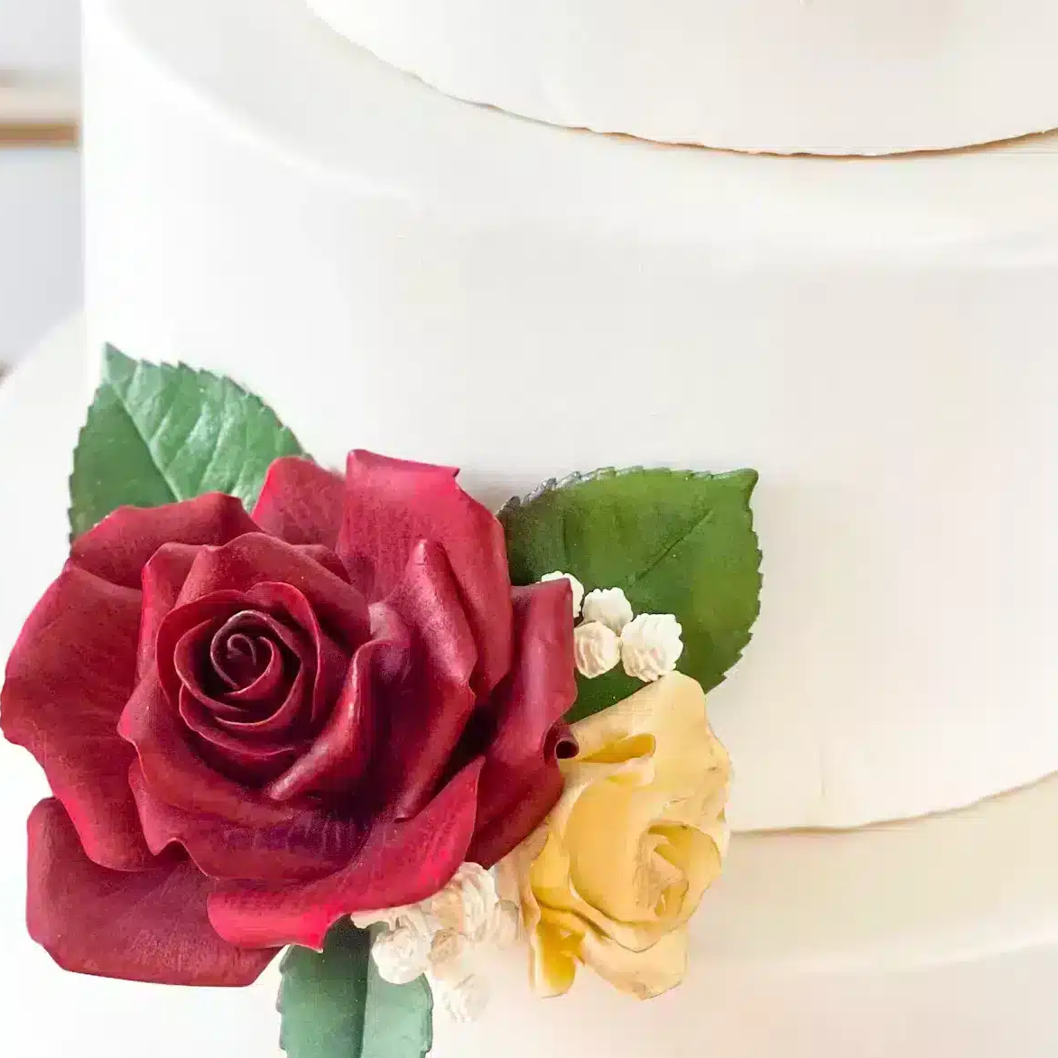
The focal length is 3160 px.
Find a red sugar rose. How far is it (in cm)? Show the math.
Position in the image: (278, 715)
Edge pixels: (29, 870), (561, 582)
Span in the image = sqrt((561 - 29)^2 + (870 - 582)^2) = 605 px
True span: about 8.9 cm
Distance = focal length * true span / span in the image = 3160 * 8.9 / 605 = 46.5 cm
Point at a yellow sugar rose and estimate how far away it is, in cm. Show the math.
Position in the image: (626, 843)
Edge pixels: (563, 990), (682, 676)
Span in the image = sqrt((682 - 563)^2 + (990 - 676)^2) = 336 px
True span: about 5.0 cm
Distance = focal length * true span / span in the image = 3160 * 5.0 / 336 = 47.0 cm
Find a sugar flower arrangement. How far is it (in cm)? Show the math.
Position in the image: (373, 727)
Edge pixels: (6, 682), (728, 771)
Span in the image = sqrt((728 - 6)^2 + (771 - 682)^2) = 727 px
True span: about 10.9 cm
Distance = focal length * true span / span in the image = 3160 * 10.9 / 727 = 47.4 cm
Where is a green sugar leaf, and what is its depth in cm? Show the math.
Position in the image: (650, 558)
Edge pixels: (511, 501), (759, 604)
Span in the image = sqrt((759 - 511)^2 + (604 - 501)^2) = 269 px
True span: about 4.2 cm
Distance = focal length * true span / span in the image = 3160 * 4.2 / 269 = 49.3 cm
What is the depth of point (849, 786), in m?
0.52
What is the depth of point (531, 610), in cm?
47.2
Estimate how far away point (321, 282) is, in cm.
49.9
